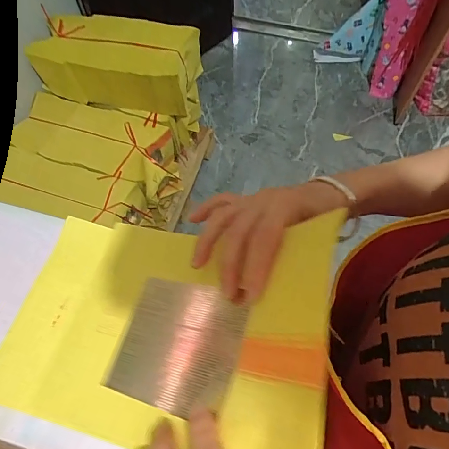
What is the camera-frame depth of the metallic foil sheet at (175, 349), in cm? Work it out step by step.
Edges: (210, 286), (158, 408)
True span across the view ≈ 9.5 cm
Span in the image = √((210 − 158)² + (408 − 286)²) = 133 px
Focal length ≈ 360 px
Depth = focal length × true span ÷ span in the image = 360 × 9.5 ÷ 133 = 25.7 cm
